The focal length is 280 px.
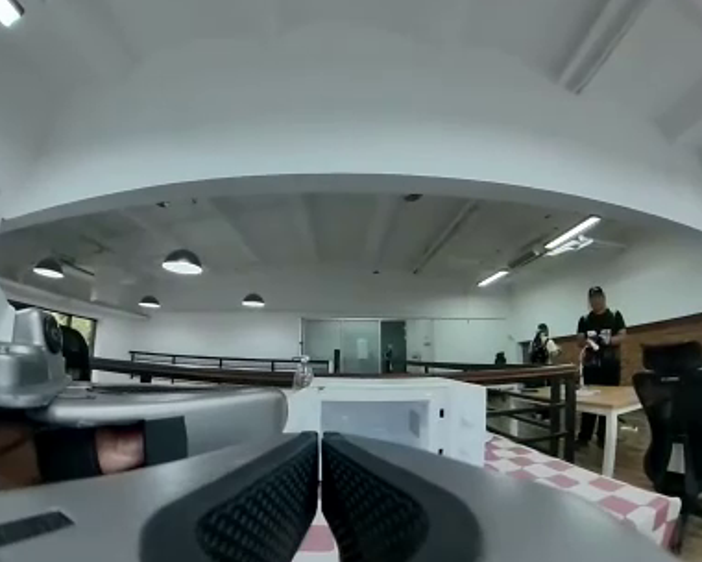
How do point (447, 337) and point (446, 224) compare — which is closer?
point (446, 224)

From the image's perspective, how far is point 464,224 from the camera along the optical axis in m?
4.824

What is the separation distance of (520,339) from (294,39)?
651.5cm

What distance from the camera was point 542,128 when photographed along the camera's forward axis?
1871mm

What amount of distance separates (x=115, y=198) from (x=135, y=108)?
86.4 cm

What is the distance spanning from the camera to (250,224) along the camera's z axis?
5.053 m

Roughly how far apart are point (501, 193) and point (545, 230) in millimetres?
3971

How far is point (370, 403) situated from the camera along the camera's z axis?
90.1 cm

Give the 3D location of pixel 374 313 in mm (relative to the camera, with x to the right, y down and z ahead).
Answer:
(495, 682, 5882)

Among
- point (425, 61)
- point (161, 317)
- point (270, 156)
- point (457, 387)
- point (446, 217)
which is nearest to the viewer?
point (457, 387)

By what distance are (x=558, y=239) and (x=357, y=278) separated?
3.867 metres

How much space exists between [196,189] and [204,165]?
0.550ft

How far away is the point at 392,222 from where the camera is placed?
5.093 metres

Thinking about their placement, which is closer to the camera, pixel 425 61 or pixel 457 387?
pixel 457 387

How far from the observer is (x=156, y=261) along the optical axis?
5402 mm

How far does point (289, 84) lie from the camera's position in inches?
72.01

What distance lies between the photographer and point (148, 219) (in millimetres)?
4325

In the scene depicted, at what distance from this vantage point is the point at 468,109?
185.6 cm

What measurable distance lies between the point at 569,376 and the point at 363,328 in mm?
4564

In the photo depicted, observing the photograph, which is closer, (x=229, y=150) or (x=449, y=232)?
(x=229, y=150)

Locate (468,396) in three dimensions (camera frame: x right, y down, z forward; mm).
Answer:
(298, 284, 643)

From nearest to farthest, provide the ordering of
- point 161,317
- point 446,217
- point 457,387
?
1. point 457,387
2. point 446,217
3. point 161,317

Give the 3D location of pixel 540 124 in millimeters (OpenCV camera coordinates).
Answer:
(1520, -1250, 1881)
